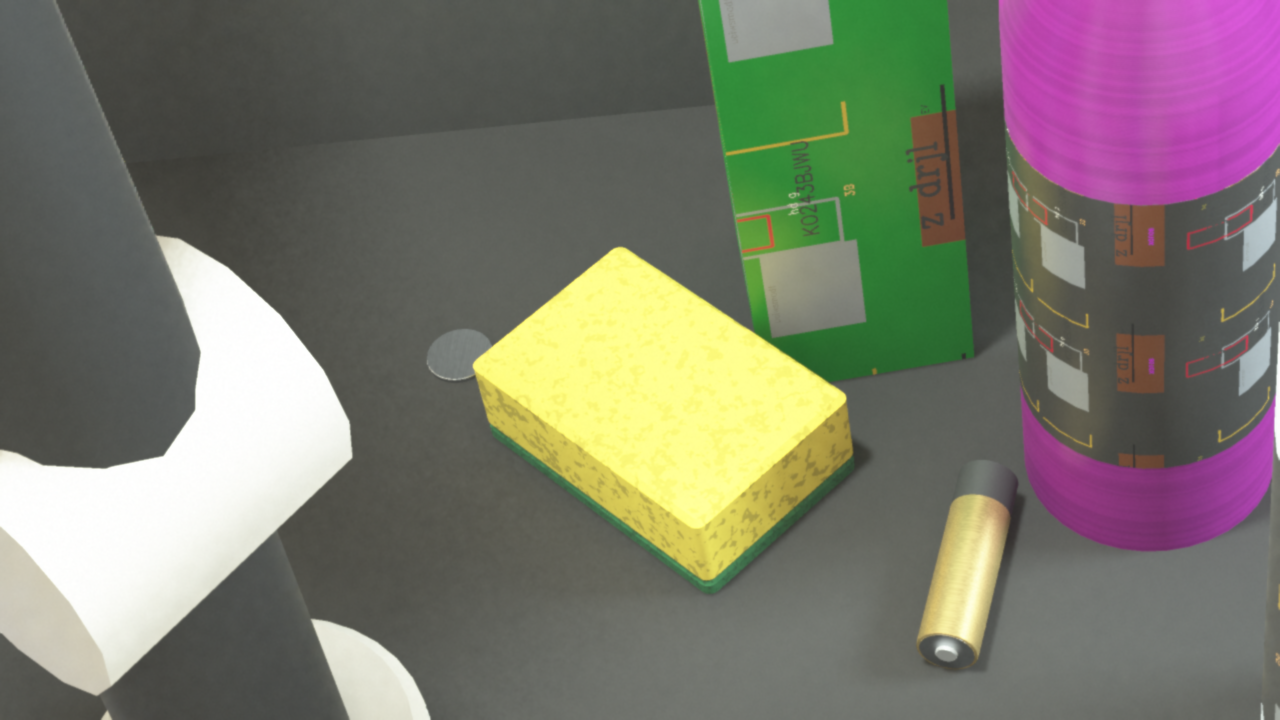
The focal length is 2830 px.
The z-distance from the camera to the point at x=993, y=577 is eighty-three centimetres.
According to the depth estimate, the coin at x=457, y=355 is ninety-three centimetres from the camera.
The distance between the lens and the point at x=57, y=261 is sixty-two centimetres.
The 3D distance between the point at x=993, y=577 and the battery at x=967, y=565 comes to one centimetre.
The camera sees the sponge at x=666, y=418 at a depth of eighty-six centimetres.
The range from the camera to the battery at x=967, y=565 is eighty-three centimetres.
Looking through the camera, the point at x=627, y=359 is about eighty-eight centimetres away.
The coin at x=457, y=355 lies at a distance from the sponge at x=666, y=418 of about ten centimetres.
